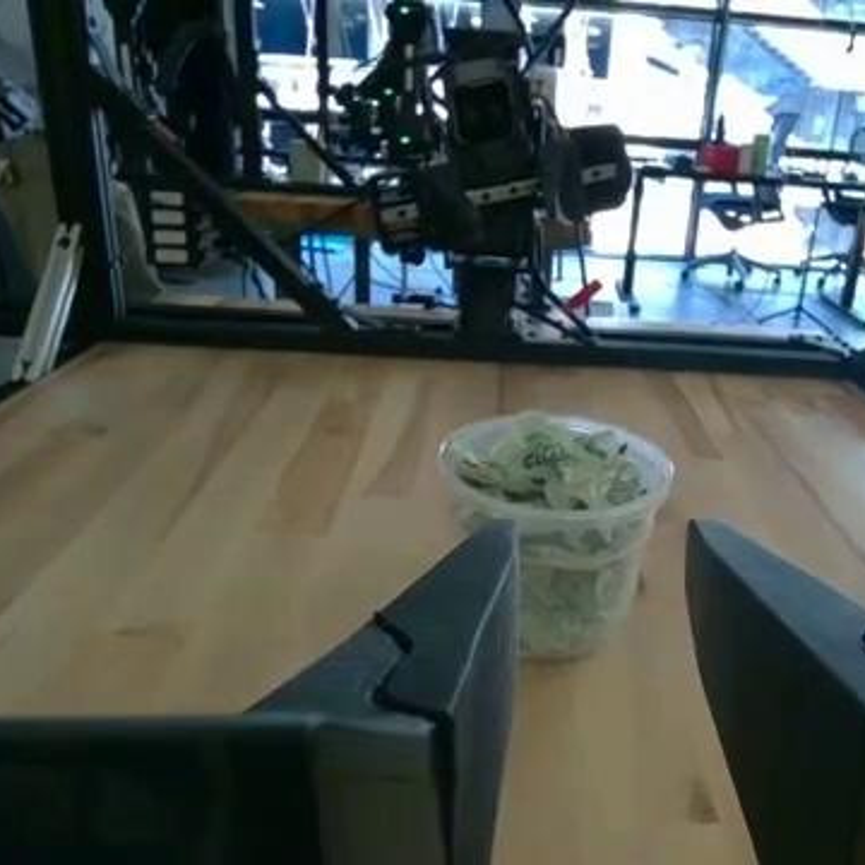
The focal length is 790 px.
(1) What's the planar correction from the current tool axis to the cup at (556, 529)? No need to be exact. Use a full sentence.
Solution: To line the gripper up with the cup at (556, 529) in its own frame, it should move 1 cm to the left and 9 cm down.
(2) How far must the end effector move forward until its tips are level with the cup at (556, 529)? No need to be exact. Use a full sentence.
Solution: Projected onto the approach axis, the distance from the fingertips to the cup at (556, 529) comes to 18 cm.
